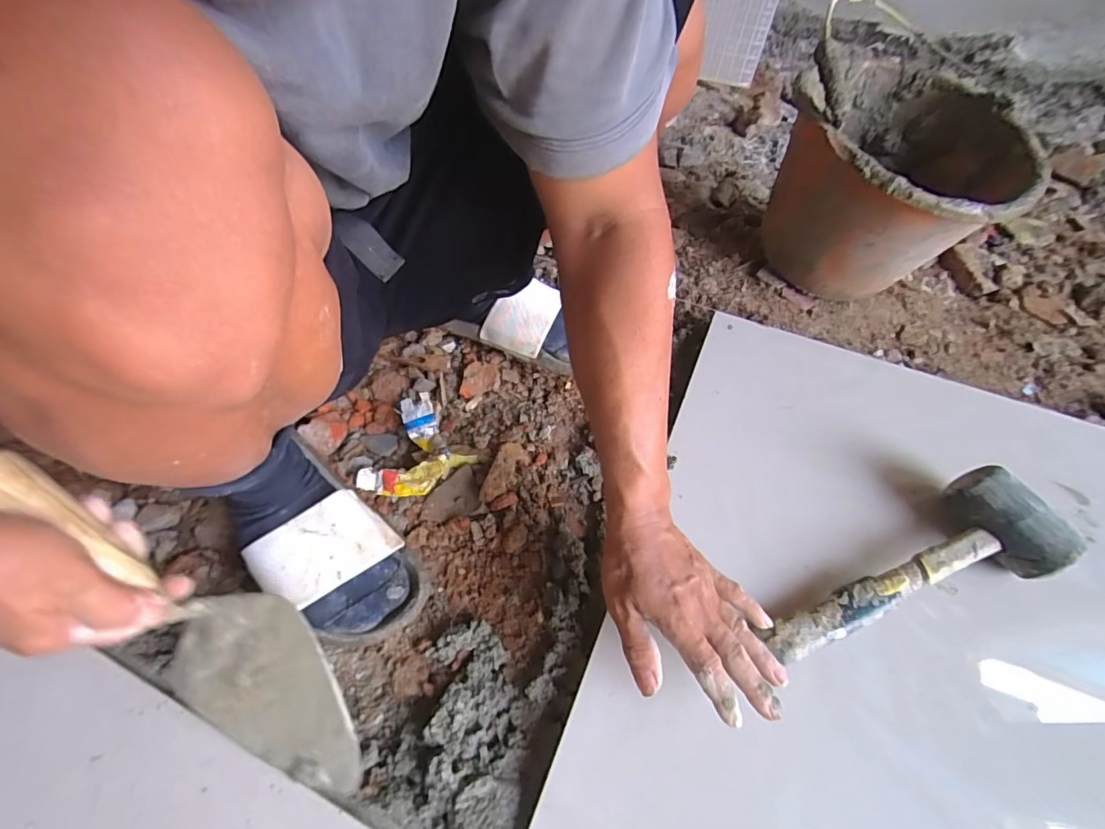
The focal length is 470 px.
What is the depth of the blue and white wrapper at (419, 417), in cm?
52.9
